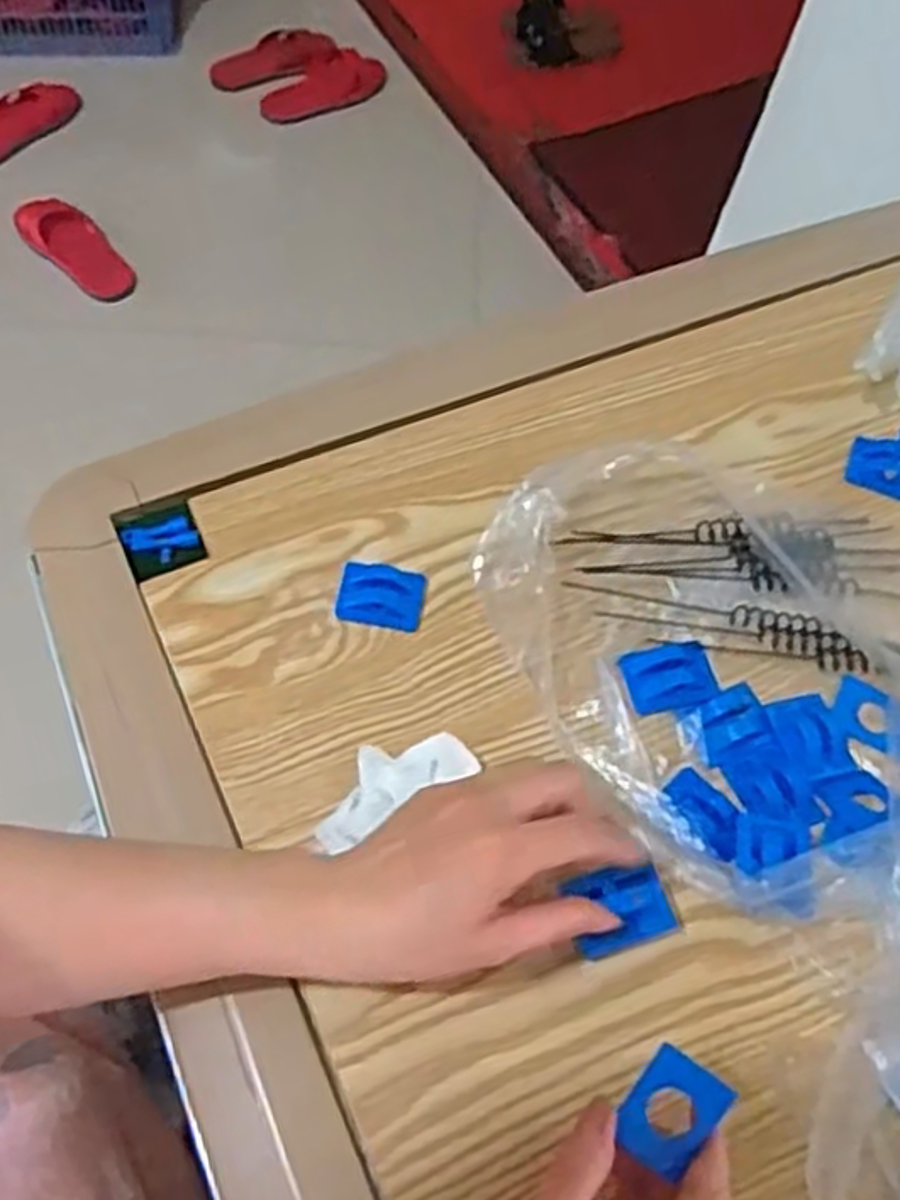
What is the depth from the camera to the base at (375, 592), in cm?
57.0
